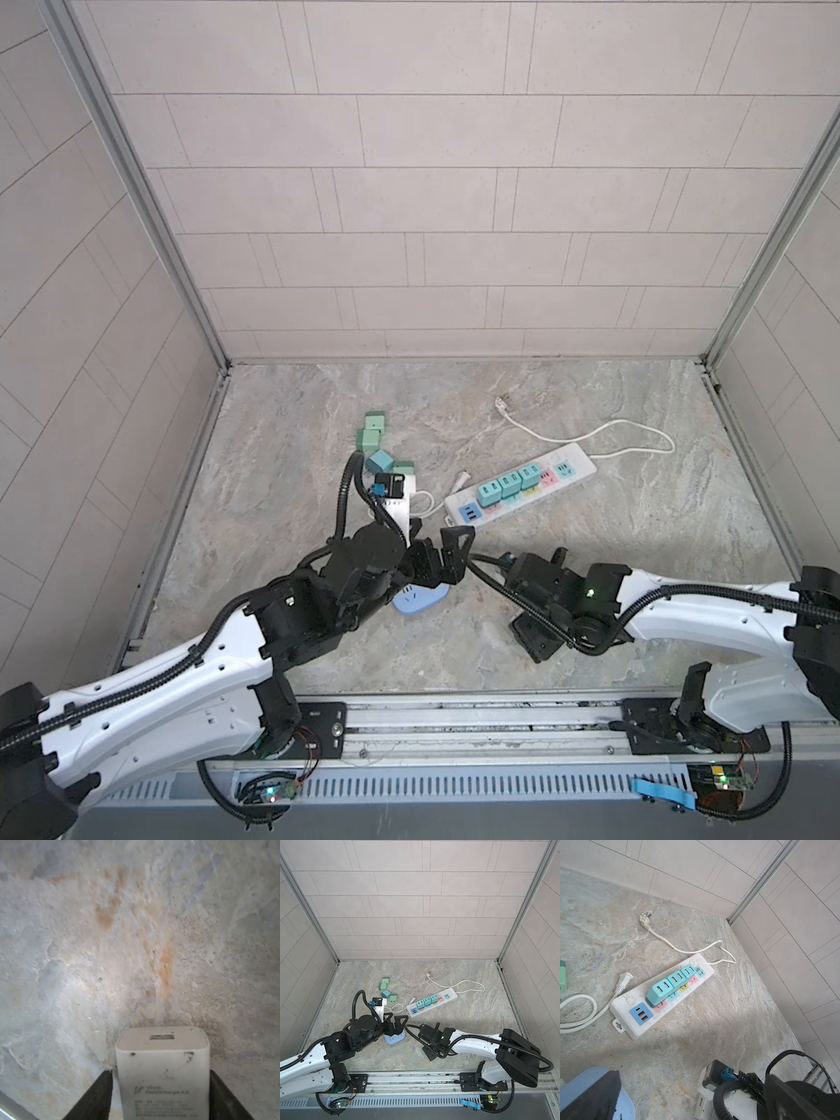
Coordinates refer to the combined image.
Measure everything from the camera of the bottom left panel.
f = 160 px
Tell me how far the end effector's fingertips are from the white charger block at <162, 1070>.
2.6cm.
